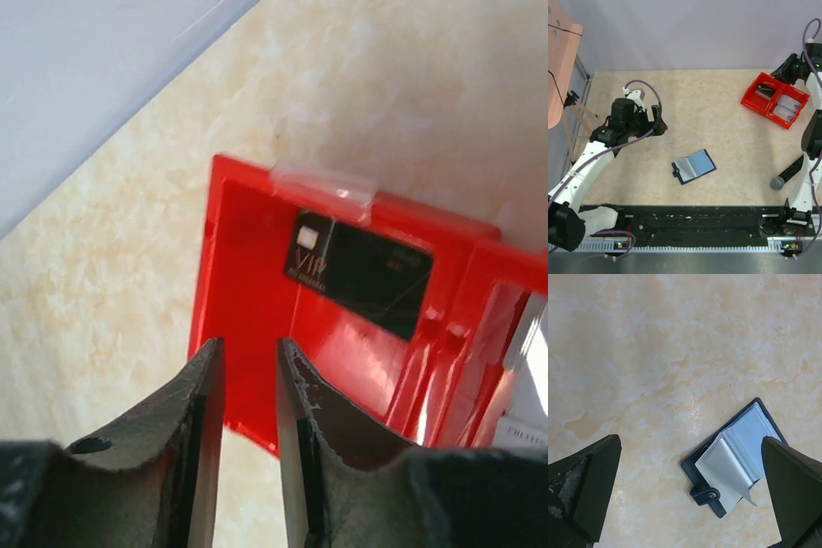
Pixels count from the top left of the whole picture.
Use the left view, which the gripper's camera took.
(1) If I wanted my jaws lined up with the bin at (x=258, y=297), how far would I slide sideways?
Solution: 0.2 cm right
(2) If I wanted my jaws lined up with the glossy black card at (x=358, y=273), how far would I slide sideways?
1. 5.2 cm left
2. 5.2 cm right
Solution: 2
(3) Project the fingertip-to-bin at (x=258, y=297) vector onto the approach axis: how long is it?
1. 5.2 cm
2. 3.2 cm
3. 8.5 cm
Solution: 3
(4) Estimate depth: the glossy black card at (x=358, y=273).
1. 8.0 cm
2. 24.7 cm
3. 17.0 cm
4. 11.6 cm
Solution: 2
